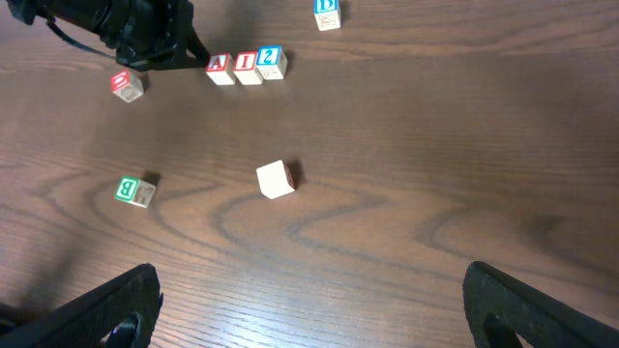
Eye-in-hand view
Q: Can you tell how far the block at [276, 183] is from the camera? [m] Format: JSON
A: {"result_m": 0.340}
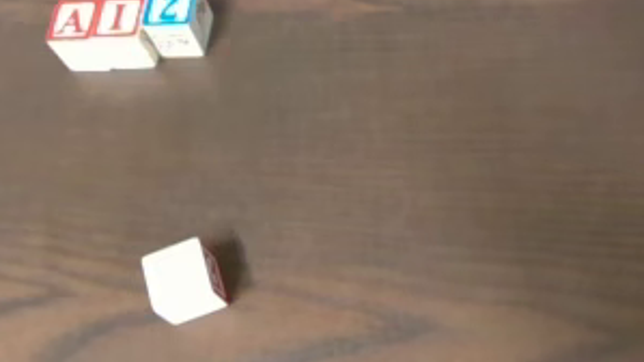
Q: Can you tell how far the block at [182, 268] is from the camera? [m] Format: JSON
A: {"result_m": 0.339}
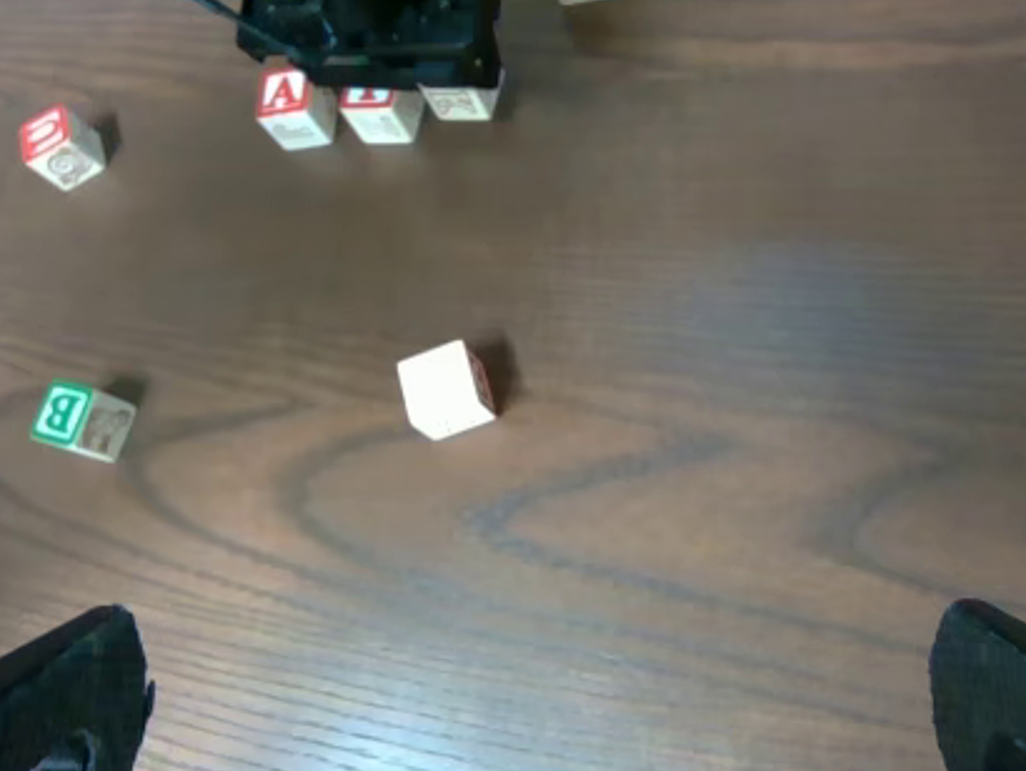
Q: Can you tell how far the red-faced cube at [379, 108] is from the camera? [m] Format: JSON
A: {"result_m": 0.401}
